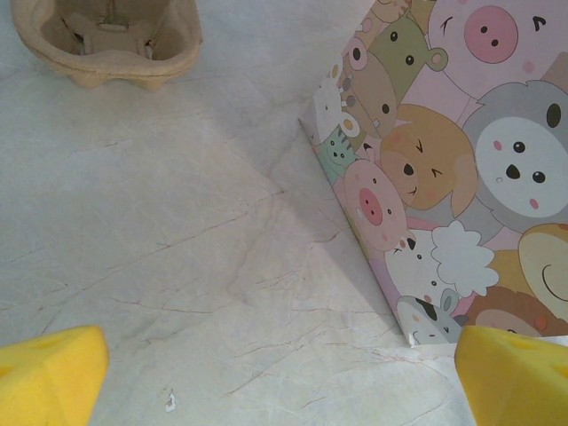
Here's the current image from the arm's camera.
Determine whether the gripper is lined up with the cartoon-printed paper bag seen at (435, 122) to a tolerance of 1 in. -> No
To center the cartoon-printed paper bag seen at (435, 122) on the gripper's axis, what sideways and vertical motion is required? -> You'd move 0.082 m right and 0.036 m up.
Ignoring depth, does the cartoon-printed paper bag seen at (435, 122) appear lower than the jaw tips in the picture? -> No.
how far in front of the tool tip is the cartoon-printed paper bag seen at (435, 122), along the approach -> Around 0.118 m forward.
